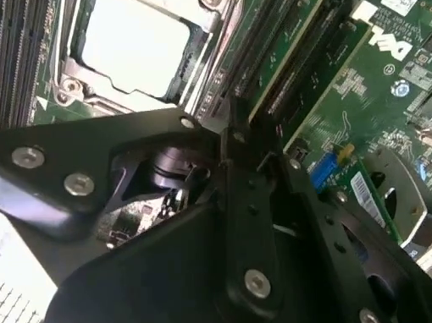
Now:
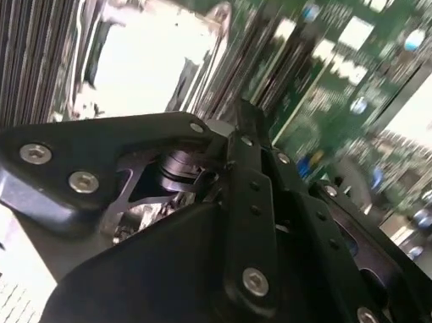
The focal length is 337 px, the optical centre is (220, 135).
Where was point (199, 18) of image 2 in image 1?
out of view
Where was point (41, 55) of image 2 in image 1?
[20, 24]
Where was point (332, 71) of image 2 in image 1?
[371, 44]
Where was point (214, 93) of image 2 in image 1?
[226, 71]
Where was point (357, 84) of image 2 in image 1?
[400, 61]
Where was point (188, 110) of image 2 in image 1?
[194, 92]
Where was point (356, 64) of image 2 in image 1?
[400, 36]
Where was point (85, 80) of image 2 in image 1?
[71, 55]
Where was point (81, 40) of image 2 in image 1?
[66, 5]
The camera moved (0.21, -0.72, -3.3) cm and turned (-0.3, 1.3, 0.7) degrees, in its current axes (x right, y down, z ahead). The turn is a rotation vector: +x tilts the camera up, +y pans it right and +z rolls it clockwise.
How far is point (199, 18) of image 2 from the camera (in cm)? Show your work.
Same point in image 1: out of view, so can't triangulate
Depth by eye ≈ 17.1 cm
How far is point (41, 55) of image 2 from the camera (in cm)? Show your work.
Same point in image 1: (20, 24)
Lens distortion: small
Without the rotation = (20, 24) rotated by (0.3, -1.3, -0.7) degrees = (8, 23)
Parallax in x = 8 − 41 = -33 px
Pixels from centre = 8 − 220 = -212 px
Depth = (focal length × move right − pixels from centre × move ahead) ÷ parallax = (337 × 0.21 − (-212) × (-3.3)) ÷ (-33) = (70.77 − 699.6) ÷ (-33) = -628.83 ÷ (-33) = 19.1 cm
